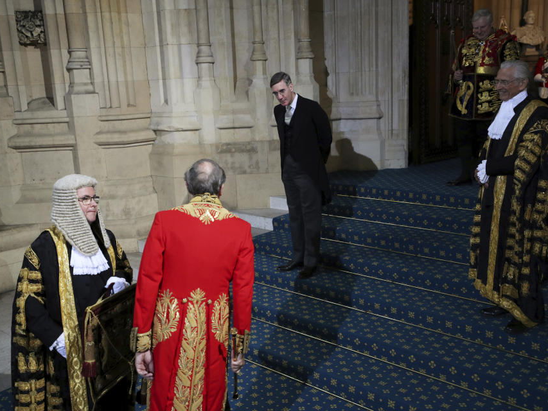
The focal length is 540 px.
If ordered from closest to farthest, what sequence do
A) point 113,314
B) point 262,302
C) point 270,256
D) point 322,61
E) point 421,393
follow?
point 113,314 → point 421,393 → point 262,302 → point 270,256 → point 322,61

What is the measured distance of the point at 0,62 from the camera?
19.8ft

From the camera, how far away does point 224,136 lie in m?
6.35

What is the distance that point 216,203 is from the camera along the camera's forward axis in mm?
2405

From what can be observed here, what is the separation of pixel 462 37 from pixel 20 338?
23.9 feet

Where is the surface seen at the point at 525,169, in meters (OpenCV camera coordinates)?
(1.55, -0.22, 3.37)

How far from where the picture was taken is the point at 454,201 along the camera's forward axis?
209 inches

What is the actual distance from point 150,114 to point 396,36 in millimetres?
3213

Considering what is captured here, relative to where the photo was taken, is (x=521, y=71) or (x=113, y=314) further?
(x=521, y=71)

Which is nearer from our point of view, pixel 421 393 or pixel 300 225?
pixel 421 393

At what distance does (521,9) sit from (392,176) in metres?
6.92

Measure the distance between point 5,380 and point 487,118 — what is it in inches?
192

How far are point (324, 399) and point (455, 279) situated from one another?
141cm

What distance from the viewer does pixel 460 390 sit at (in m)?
3.37

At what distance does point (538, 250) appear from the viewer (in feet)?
11.2

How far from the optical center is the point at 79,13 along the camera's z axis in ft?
19.6

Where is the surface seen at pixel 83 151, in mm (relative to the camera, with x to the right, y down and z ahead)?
(-2153, -605, 6135)

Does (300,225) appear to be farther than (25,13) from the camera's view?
No

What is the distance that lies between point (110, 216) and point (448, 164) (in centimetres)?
437

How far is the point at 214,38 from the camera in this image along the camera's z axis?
20.4 feet

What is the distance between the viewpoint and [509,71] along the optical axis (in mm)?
3465

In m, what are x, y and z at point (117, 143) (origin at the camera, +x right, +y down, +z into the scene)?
(-1.78, -0.71, 6.20)

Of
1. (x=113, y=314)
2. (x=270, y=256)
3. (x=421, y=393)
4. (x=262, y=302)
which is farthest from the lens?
(x=270, y=256)
